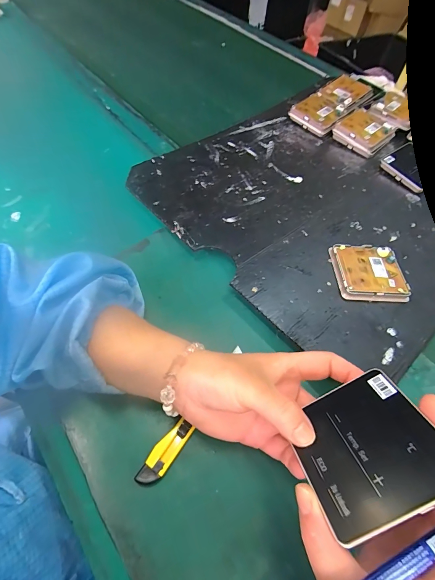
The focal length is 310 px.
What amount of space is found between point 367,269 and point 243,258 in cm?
14.7

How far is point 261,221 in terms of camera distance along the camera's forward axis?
406 millimetres

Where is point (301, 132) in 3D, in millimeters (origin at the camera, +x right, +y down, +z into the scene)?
(149, -279, 540)

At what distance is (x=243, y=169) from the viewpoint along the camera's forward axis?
47.2cm

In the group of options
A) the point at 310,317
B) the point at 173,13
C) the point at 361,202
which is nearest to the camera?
the point at 310,317

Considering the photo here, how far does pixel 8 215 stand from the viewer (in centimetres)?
42.1

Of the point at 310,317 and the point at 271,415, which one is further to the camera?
the point at 310,317

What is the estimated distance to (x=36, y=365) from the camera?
0.234m

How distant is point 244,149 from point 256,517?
1.596 feet

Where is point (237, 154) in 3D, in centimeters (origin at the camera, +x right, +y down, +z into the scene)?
(3.2, -22.0, 49.5)

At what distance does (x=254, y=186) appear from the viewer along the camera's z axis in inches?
17.74

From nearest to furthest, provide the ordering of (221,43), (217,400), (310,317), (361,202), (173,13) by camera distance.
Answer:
(217,400) < (310,317) < (361,202) < (221,43) < (173,13)

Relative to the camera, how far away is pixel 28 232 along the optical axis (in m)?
0.409

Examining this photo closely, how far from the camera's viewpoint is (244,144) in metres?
0.511

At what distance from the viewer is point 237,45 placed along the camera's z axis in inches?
28.66

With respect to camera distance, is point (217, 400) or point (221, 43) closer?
point (217, 400)

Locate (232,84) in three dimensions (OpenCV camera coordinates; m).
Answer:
(0.030, -0.423, 0.631)

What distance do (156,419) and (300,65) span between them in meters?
0.770

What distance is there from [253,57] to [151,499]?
2.776ft

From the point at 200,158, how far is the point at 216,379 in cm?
38.0

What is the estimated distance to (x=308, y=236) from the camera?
15.79 inches

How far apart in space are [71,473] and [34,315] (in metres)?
0.139

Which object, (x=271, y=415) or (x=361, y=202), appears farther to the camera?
(x=361, y=202)
